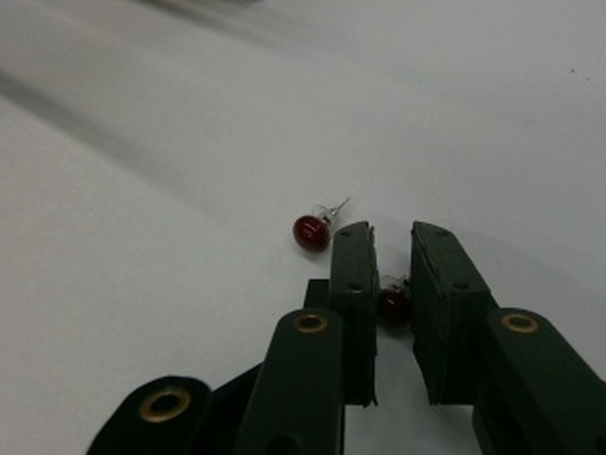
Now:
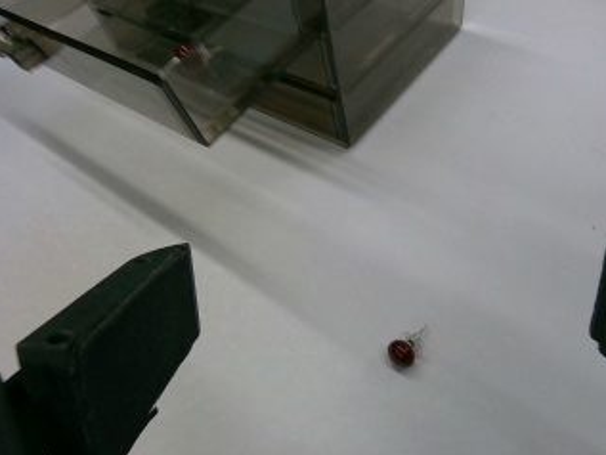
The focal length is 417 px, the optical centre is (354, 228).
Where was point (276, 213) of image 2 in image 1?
[161, 77]
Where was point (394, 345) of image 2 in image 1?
[302, 222]
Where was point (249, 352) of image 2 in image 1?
[115, 248]
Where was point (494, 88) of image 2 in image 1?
out of view
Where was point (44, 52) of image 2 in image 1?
out of view
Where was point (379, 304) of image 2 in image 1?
[289, 178]
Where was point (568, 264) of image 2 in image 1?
[537, 116]
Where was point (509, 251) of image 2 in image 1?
[461, 104]
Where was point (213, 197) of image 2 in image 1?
[80, 65]
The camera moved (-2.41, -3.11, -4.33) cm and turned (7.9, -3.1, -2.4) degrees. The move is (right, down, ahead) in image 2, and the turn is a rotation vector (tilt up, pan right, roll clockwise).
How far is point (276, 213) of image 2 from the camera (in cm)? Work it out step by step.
Match in image 1: (161, 77)
Lens distortion: small
Without the rotation = (161, 77) rotated by (-7.9, 3.1, 2.4) degrees = (200, 135)
Parallax in y = 135 - 213 = -78 px
Pixels from centre = 135 - 228 = -93 px
Depth = (focal length · move down - pixels from centre · move ahead) / parallax = (417 · (-3.11) - (-93) · (-4.33)) / (-78) = (-1296.87 - 402.69) / (-78) = -1699.56 / (-78) = 21.8 cm
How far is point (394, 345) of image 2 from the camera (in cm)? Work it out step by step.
Match in image 1: (302, 222)
Lens distortion: small
Without the rotation = (302, 222) rotated by (-7.9, 3.1, 2.4) degrees = (324, 278)
Parallax in x = 324 - 394 = -70 px
Pixels from centre = 324 - 354 = -30 px
Depth = (focal length · move right - pixels from centre · move ahead) / parallax = (417 · (-2.41) - (-30) · (-4.33)) / (-70) = (-1004.97 - 129.9) / (-70) = -1134.87 / (-70) = 16.2 cm
